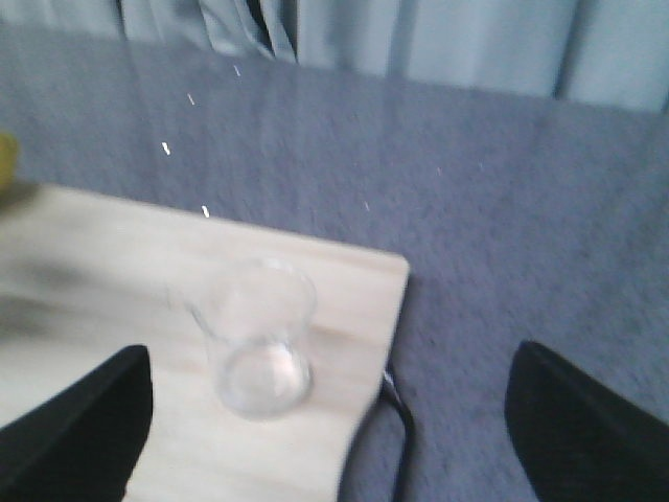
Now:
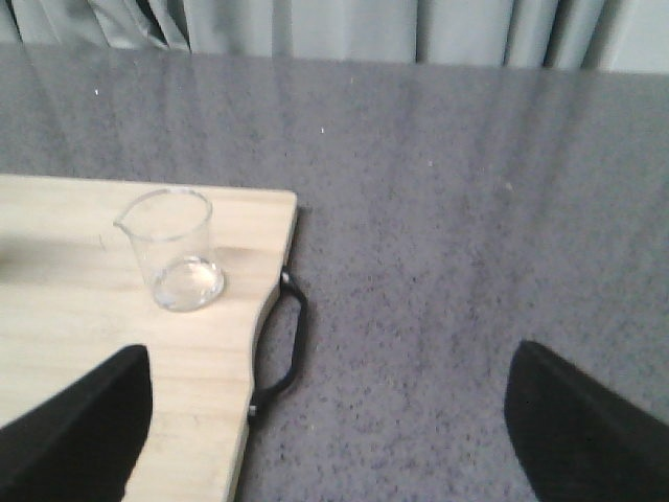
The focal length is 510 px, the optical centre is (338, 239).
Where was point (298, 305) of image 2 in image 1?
[400, 425]
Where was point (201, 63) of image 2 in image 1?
[307, 77]
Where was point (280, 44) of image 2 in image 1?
[395, 63]
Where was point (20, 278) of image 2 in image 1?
[67, 333]
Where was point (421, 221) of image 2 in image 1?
[568, 317]
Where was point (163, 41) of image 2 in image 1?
[269, 49]
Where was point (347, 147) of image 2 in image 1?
[469, 199]
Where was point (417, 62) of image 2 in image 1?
[557, 98]
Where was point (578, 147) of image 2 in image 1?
out of view
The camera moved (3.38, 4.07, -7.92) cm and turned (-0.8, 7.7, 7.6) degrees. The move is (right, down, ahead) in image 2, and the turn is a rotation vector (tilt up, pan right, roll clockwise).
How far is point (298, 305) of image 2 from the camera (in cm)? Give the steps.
Match in image 1: (400, 425)
Lens distortion: small
Corrected for the turn = (400, 425) rotated by (0.8, -7.7, -7.6) degrees = (354, 410)
Parallax in y = 410 - 305 = 105 px
Pixels from centre = 410 - 239 = 171 px
Depth = (focal length * move down - pixels from centre * move ahead) / parallax = (510 * 4.07 - 171 * (-7.92)) / 105 = (2075.7 - (-1354.32)) / 105 = 3430.02 / 105 = 32.7 cm
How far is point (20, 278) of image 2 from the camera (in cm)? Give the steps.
Match in image 1: (67, 333)
Lens distortion: small
Corrected for the turn = (67, 333) rotated by (0.8, -7.7, -7.6) degrees = (-11, 376)
Parallax in y = 376 - 278 = 98 px
Pixels from centre = 376 - 239 = 137 px
Depth = (focal length * move down - pixels from centre * move ahead) / parallax = (510 * 4.07 - 137 * (-7.92)) / 98 = (2075.7 - (-1085.04)) / 98 = 3160.74 / 98 = 32.3 cm
